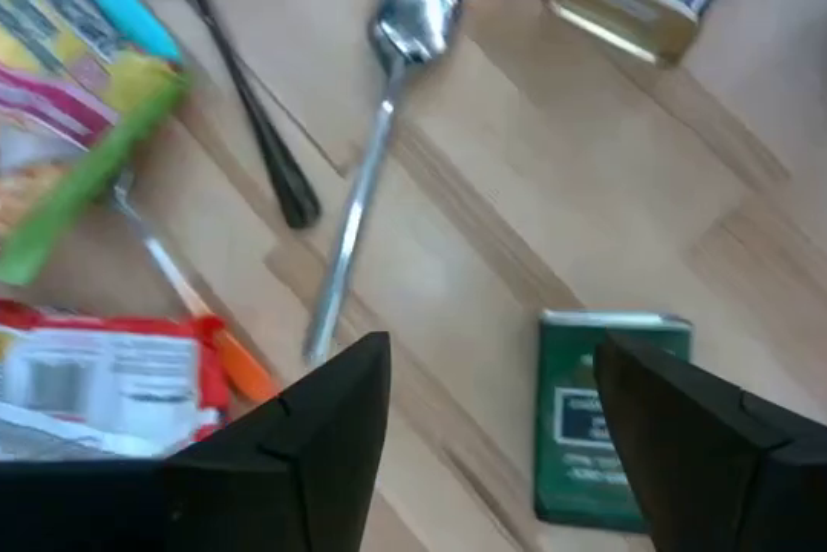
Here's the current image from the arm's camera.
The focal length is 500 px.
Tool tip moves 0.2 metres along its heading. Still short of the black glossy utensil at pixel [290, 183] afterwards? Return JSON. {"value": false}
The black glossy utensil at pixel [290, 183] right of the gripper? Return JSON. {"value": false}
